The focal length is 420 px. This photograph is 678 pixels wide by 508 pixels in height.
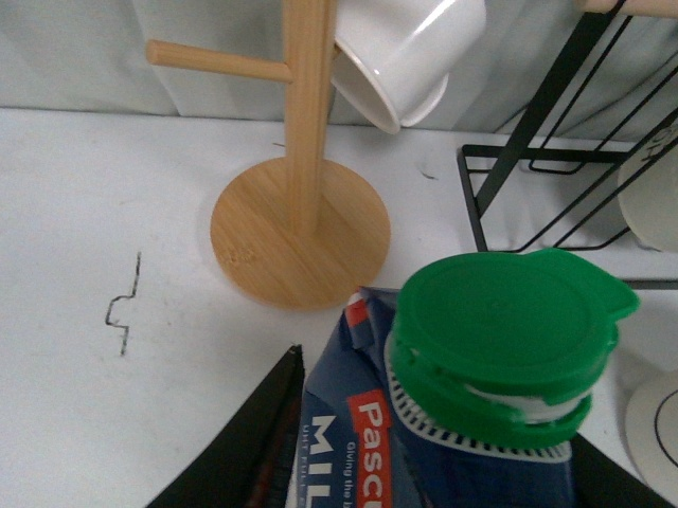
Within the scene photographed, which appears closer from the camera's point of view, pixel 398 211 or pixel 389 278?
pixel 389 278

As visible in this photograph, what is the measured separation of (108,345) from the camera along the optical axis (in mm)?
259

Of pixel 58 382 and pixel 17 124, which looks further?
pixel 17 124

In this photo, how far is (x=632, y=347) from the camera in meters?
0.292

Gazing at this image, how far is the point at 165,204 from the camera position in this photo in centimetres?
31.3

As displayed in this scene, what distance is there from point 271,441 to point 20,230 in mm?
311

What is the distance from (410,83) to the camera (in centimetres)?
20.0

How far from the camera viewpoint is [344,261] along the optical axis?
28.9 centimetres

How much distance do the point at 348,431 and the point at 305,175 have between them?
155 millimetres

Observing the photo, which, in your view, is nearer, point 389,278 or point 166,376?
point 166,376

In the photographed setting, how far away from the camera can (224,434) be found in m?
0.070

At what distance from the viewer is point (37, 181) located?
313 millimetres

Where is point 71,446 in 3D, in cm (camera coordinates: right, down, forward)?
(-14.7, 10.2, 23.1)

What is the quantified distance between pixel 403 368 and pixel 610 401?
0.918 feet

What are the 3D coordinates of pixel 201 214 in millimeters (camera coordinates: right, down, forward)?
(-101, -34, 312)

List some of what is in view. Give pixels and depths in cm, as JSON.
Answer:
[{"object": "green cap", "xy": [509, 345], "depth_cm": 5.7}]

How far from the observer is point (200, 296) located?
0.281 meters

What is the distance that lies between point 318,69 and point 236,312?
0.533 feet
